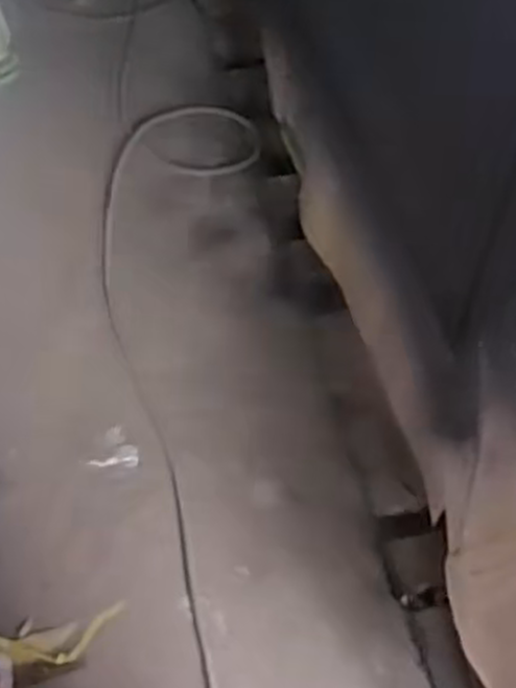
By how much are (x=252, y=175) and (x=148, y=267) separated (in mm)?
350

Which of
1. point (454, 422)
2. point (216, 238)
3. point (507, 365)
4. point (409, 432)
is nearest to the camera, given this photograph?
point (507, 365)

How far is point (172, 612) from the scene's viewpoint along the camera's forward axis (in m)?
1.416

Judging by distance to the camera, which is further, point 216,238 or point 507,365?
point 216,238

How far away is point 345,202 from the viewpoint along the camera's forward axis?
5.203ft

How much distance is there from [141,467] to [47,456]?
0.580 ft

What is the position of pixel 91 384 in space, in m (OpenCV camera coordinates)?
(-0.339, 0.084, 1.699)

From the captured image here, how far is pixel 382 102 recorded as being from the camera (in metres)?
1.379

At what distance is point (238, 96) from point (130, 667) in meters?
1.541

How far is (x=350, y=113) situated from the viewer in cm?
151.3

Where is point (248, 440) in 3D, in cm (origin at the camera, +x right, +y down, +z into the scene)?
(-1.9, 18.9, 161.3)

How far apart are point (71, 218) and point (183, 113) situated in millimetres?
399

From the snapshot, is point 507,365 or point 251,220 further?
point 251,220

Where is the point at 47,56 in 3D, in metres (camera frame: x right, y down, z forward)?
(-0.532, -0.712, 2.252)

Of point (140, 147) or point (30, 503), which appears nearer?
point (30, 503)

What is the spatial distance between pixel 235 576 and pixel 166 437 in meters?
0.325

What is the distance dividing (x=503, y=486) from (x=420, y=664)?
21.18 inches

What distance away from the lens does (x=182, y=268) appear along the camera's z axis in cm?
190.3

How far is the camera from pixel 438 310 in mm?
1299

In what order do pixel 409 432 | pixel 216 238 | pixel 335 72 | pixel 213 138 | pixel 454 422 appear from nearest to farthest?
pixel 454 422 → pixel 409 432 → pixel 335 72 → pixel 216 238 → pixel 213 138

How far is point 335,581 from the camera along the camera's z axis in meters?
1.443

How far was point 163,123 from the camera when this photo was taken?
7.176 ft

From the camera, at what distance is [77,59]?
2.273 meters
